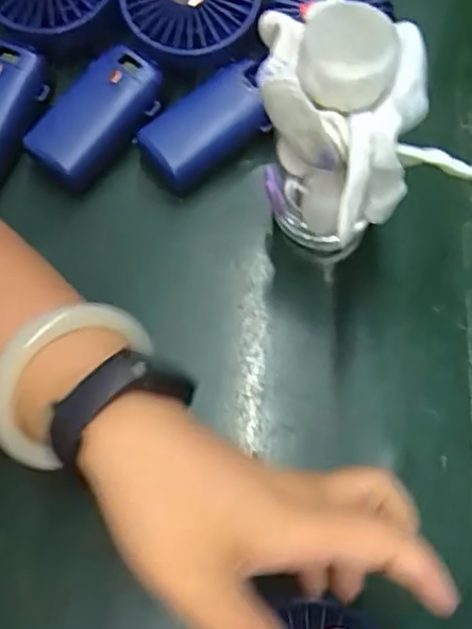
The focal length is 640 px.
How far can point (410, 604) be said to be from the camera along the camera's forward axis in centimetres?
34.4

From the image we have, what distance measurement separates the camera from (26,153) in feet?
1.396

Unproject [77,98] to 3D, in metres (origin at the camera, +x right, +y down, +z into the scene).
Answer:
(-0.093, -0.128, 0.411)

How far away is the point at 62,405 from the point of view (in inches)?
9.80

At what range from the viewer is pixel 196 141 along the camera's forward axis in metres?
0.418

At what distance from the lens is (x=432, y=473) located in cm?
36.2

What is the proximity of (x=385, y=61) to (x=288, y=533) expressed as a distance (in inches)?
7.75

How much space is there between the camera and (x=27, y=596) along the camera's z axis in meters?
0.344

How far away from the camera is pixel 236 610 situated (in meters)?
0.222

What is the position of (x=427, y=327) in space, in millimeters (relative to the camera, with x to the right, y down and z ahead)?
(119, 10, 387)

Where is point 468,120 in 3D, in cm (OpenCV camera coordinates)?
(15.6, -12.6, 42.8)

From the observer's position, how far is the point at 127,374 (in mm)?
249

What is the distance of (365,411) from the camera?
1.252 feet

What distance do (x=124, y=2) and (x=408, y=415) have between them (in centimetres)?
30.9
